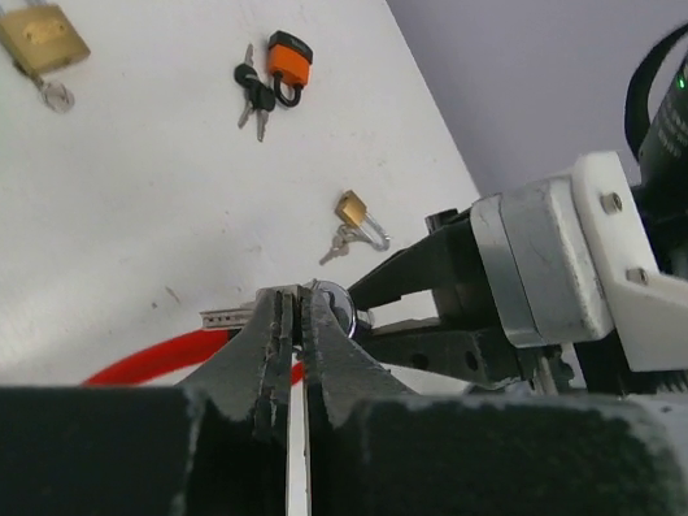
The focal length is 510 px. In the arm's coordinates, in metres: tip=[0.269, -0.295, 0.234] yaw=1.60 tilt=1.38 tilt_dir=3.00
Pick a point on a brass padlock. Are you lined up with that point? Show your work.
Brass padlock: pixel (35, 33)
Going straight down, the gripper lands at: (56, 385)
Gap right in the image ≈ -0.065 m
Gap up in the image ≈ 0.217 m
Image right, in the arm's axes = (cos(yaw), sin(yaw)) = (cos(1.60), sin(1.60)) = (-0.029, 1.000)
Image up, in the arm's axes = (-sin(yaw), cos(yaw)) = (-1.000, -0.029)
Move = gap right * image right + gap up * image up = -0.065 * (-0.029, 1.000) + 0.217 * (-1.000, -0.029) = (-0.215, -0.071) m
Goal = tip + move = (0.269, -0.295) + (-0.215, -0.071) = (0.054, -0.366) m
Length of the move = sqrt((-0.215)^2 + (-0.071)^2) = 0.226 m
Lined up (within 0.02 m)? 0.226 >= 0.02, so no
